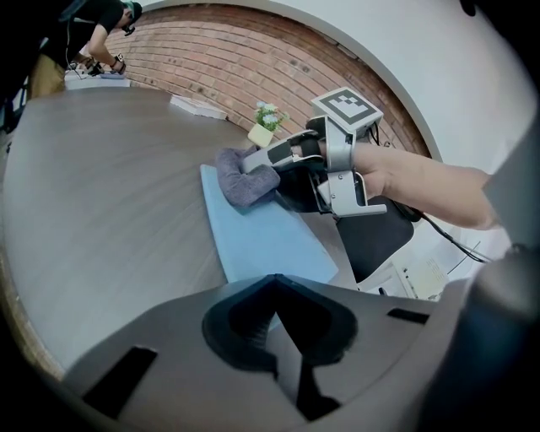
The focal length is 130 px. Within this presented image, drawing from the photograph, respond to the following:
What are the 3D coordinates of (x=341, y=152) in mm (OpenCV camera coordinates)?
(66, -59, 107)

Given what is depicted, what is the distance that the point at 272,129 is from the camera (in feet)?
1.60

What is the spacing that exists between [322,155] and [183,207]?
0.16 meters

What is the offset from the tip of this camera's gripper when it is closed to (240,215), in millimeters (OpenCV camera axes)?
(-46, -52, 38)

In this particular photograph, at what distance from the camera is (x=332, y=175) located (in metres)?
0.13

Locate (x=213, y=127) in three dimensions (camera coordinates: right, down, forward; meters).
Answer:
(-0.199, -0.296, 0.366)

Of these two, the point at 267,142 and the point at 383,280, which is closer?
the point at 267,142

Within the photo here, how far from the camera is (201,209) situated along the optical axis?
130mm

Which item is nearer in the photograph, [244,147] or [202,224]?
[202,224]

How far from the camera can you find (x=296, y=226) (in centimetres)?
19.7

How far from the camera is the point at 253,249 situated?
0.14 metres

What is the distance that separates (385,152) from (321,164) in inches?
3.10

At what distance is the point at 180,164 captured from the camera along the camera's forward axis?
157 millimetres

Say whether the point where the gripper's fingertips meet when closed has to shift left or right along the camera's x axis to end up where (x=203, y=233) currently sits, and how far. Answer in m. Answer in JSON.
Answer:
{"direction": "left", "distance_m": 0.074}

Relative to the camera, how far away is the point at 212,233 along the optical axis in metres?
0.12

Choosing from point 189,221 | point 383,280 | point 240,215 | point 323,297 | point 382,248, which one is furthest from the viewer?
point 383,280

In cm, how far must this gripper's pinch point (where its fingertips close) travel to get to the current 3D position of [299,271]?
4.5

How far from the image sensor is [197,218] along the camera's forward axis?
120 millimetres

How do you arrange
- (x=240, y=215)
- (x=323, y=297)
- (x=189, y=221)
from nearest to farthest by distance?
(x=323, y=297) < (x=189, y=221) < (x=240, y=215)

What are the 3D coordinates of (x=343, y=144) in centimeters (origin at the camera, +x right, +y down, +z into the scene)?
(6.9, -6.7, 10.4)

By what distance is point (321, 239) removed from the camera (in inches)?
9.23

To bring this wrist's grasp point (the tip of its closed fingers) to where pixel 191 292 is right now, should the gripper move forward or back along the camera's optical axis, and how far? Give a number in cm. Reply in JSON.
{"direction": "back", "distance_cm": 3.5}

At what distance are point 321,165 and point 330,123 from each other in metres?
0.05

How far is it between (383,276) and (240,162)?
47.14 inches

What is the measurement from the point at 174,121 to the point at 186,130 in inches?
2.66
